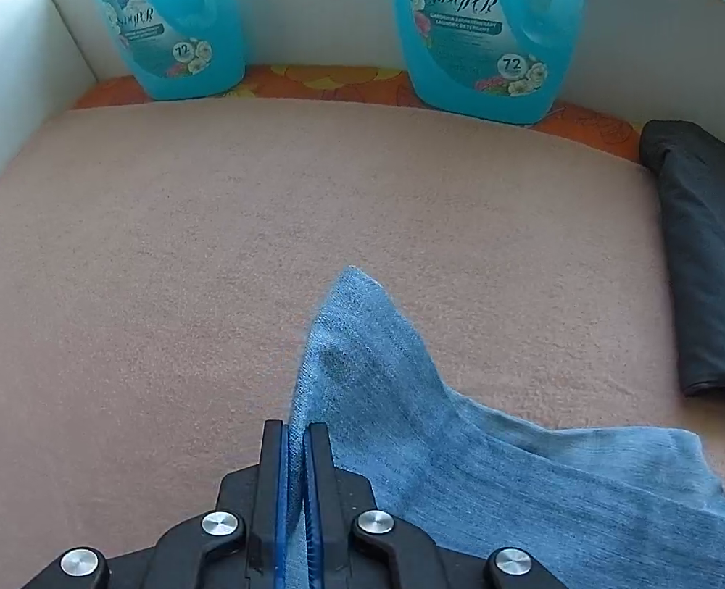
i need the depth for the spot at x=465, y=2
29.9 centimetres from the camera.
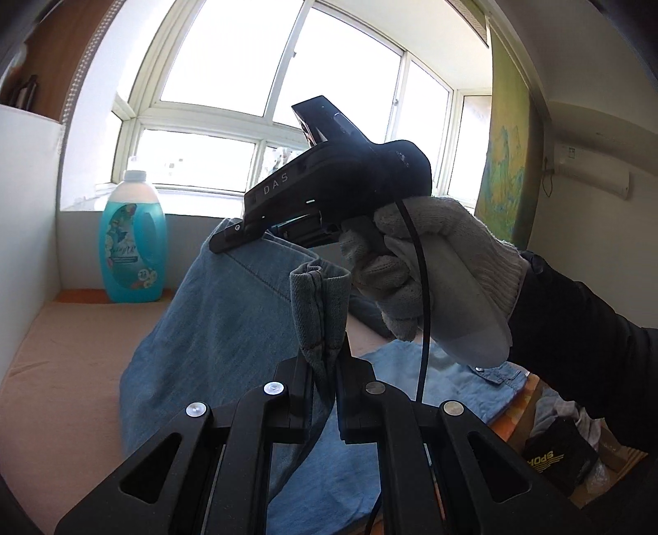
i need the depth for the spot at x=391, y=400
7.1 centimetres from the camera.
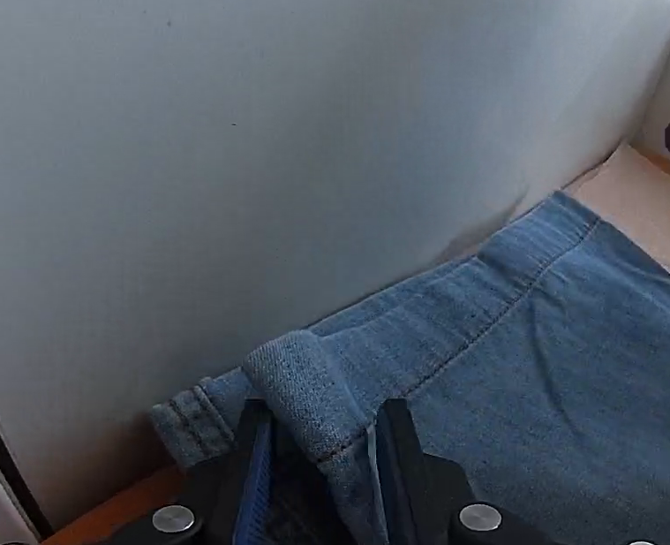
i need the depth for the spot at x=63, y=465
13.1 centimetres from the camera.
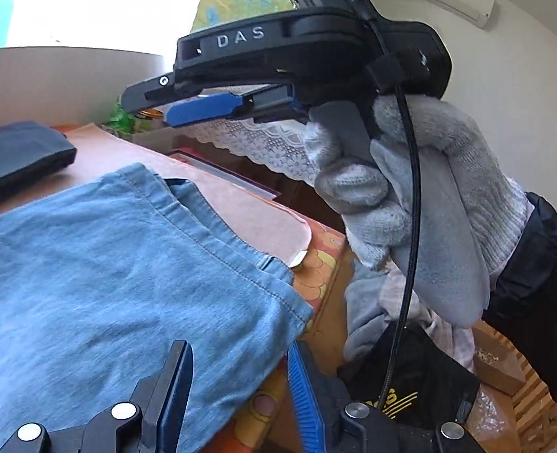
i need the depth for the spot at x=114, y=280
22.7 centimetres from the camera.
